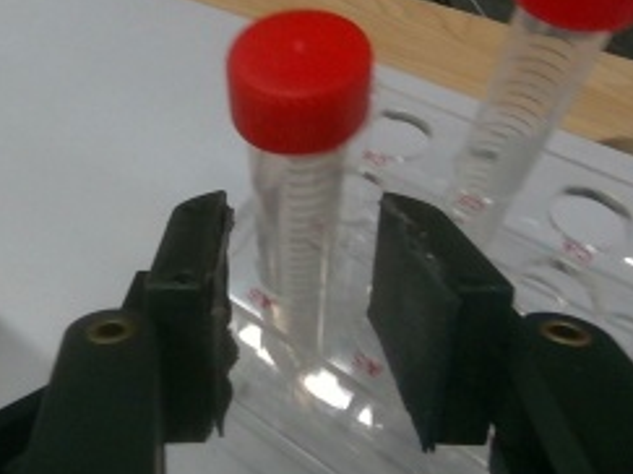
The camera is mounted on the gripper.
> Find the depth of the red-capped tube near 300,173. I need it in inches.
approximately 3.4 inches
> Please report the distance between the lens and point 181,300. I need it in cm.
approximately 7.1 centimeters
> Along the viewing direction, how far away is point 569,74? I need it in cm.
approximately 10.9 centimeters
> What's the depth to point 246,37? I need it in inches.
approximately 3.1 inches
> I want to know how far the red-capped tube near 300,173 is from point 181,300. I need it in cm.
approximately 2.7 centimeters
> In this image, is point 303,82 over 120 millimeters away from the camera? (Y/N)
N
